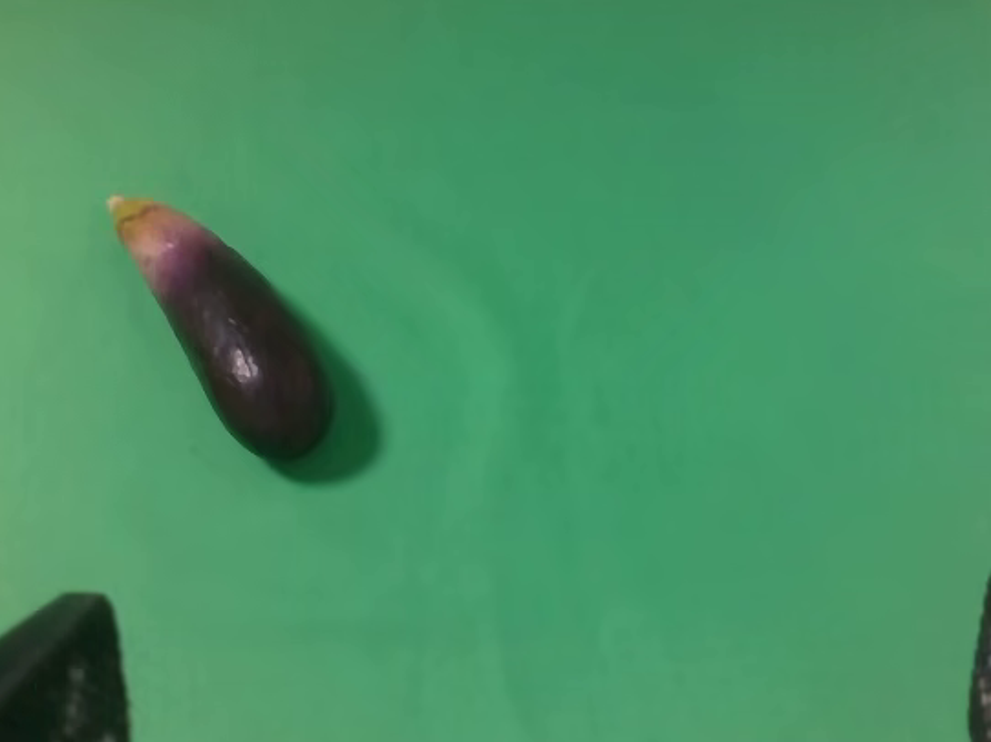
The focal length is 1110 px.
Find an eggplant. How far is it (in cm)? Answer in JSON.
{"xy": [231, 333], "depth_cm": 40.8}
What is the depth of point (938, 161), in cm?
54.1
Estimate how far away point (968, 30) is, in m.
0.608
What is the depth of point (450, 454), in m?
0.431
